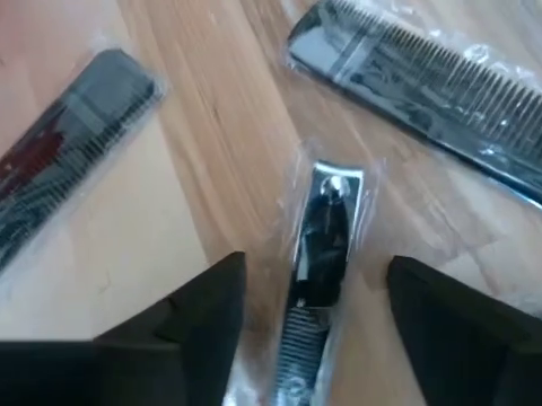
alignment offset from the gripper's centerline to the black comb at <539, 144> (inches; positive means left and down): [-2.5, -1.4]
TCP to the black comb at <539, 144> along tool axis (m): 0.009
